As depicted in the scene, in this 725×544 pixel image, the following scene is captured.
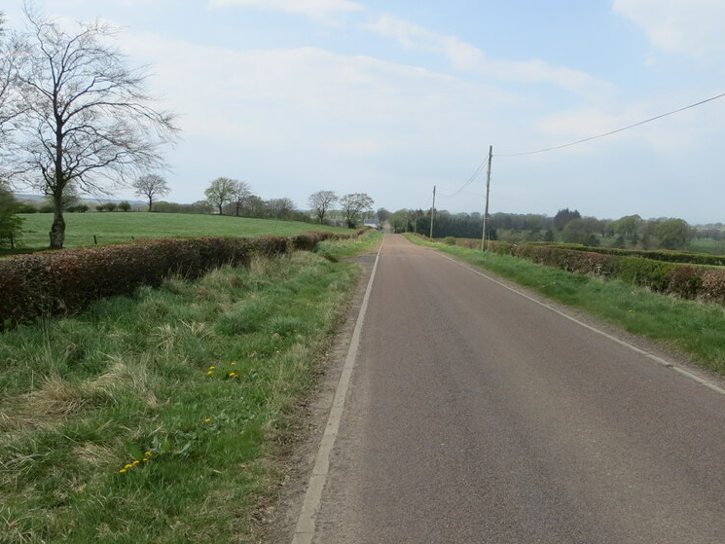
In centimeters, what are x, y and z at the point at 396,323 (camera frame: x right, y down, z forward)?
(71, 107, 1028)

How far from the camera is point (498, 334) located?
9.23m

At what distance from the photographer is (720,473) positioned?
3867 mm

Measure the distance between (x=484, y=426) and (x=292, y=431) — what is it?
185 cm

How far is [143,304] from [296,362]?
376 cm

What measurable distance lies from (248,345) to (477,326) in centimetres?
468

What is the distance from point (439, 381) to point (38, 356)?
4.75 meters

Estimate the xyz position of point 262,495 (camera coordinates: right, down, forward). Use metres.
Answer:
(-0.71, 1.61, 3.61)

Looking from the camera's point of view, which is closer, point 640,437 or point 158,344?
point 640,437

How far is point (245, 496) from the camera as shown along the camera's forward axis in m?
3.50

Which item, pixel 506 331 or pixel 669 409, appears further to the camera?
pixel 506 331

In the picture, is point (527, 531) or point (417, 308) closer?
point (527, 531)

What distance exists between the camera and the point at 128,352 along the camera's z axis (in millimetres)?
6625

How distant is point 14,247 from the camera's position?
36.3 metres

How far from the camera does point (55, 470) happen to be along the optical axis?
3810mm

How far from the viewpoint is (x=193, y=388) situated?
18.4 ft

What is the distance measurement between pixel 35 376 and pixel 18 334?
1.23m

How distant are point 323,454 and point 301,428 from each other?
2.04 feet

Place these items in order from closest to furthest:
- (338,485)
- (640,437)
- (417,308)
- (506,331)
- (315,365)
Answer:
1. (338,485)
2. (640,437)
3. (315,365)
4. (506,331)
5. (417,308)

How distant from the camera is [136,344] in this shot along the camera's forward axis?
7054 millimetres

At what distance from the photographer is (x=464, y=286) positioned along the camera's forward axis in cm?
1713

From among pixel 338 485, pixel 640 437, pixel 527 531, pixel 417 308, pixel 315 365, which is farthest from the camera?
pixel 417 308

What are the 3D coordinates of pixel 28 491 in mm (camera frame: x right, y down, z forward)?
(-2289, 1514, 3507)
